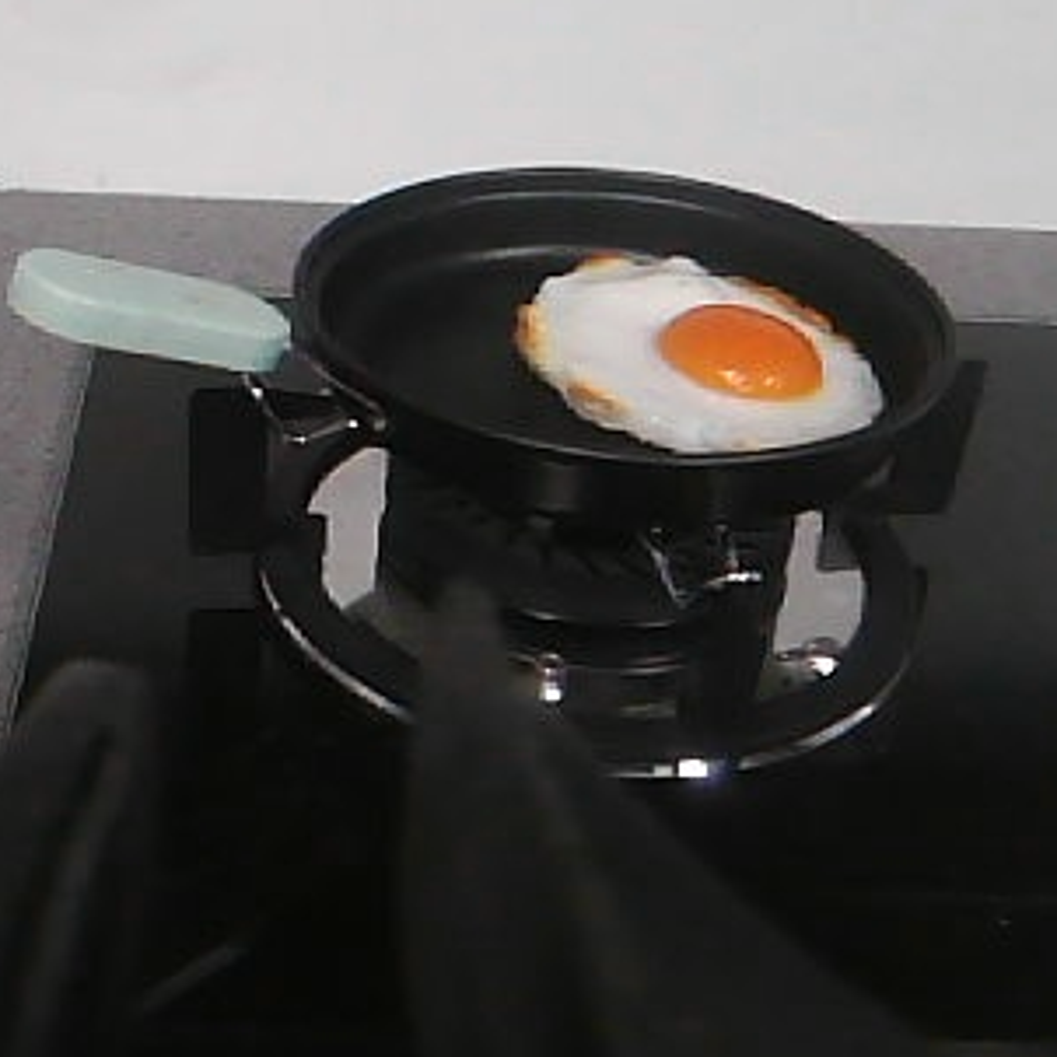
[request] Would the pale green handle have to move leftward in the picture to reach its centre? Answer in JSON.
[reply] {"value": "no"}
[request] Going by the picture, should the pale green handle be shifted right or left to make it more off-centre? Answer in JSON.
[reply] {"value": "left"}
